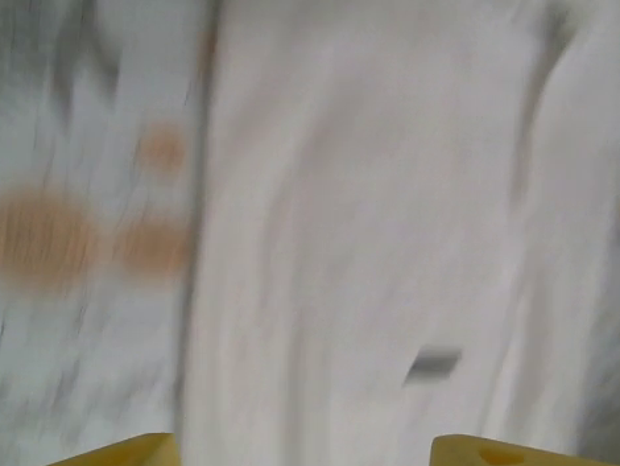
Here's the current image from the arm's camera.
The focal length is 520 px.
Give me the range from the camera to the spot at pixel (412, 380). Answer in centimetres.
26.9 centimetres.
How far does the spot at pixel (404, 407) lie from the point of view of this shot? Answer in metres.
0.269 metres.
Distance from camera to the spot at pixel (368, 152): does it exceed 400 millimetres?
No.
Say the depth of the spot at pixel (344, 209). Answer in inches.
9.4 inches.
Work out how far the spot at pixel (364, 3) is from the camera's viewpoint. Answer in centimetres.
22.8 centimetres.
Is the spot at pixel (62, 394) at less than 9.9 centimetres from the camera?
No.
